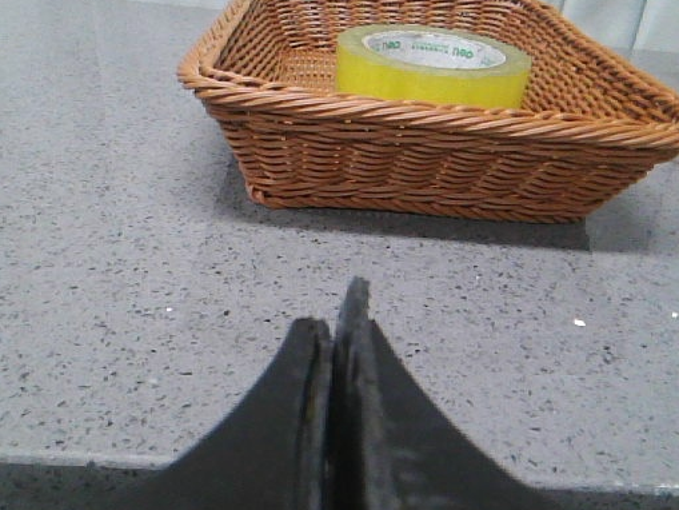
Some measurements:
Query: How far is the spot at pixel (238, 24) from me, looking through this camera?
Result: Roughly 39.8 centimetres from the viewpoint.
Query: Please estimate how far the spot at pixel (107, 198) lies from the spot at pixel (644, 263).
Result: About 26.0 centimetres apart.
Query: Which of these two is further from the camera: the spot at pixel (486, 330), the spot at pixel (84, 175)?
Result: The spot at pixel (84, 175) is deeper.
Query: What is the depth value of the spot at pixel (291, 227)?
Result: The camera is 31.0 centimetres from the spot at pixel (291, 227).
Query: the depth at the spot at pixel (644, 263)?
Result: Somewhere near 31.3 centimetres.
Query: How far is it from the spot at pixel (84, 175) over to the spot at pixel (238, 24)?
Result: approx 13.7 centimetres
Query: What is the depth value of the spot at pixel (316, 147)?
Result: 28.7 centimetres.
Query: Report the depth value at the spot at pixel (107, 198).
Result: It's roughly 31.8 centimetres from the lens.
